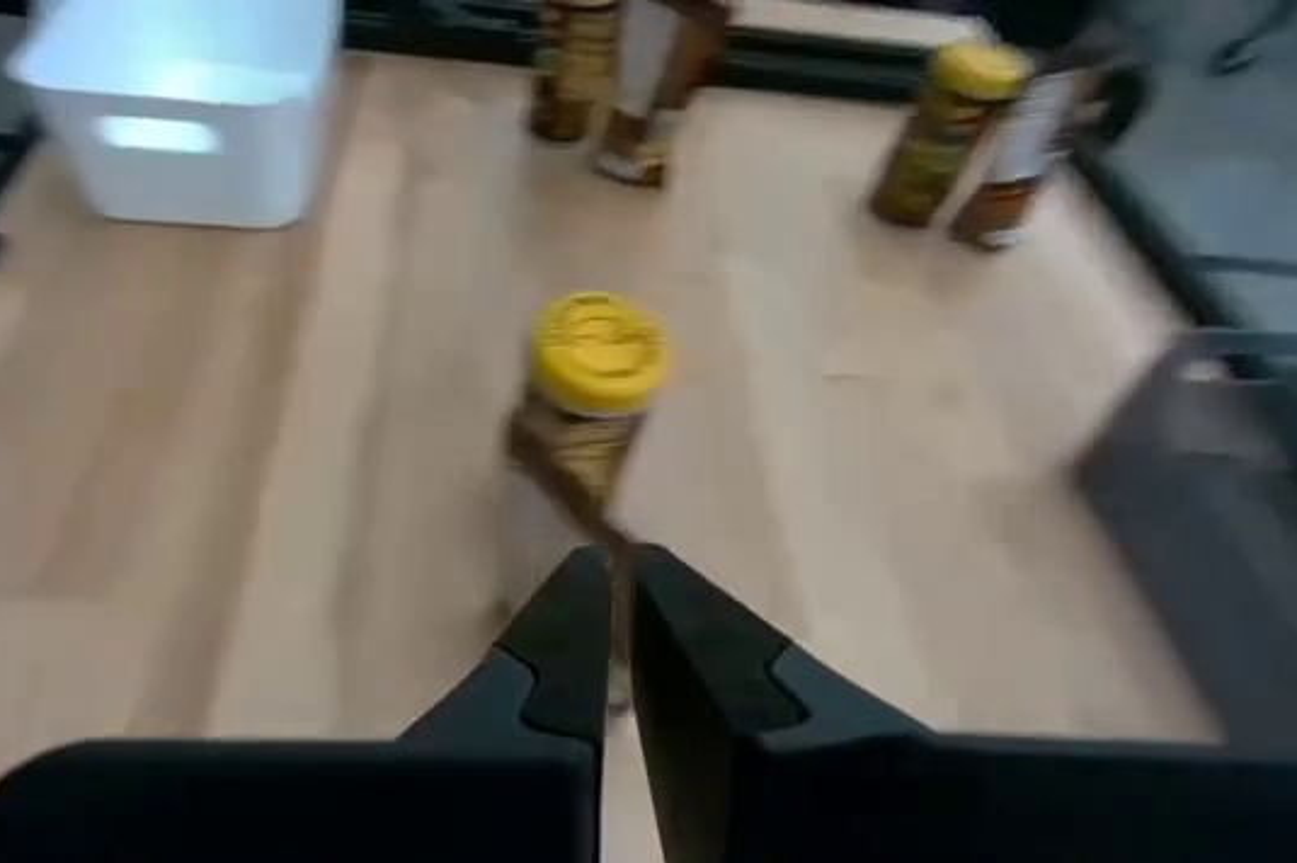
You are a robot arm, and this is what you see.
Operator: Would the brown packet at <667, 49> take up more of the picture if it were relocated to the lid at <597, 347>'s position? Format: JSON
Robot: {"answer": "yes"}
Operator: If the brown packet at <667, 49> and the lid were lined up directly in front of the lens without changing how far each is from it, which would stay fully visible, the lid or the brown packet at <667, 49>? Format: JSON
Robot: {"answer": "the lid"}
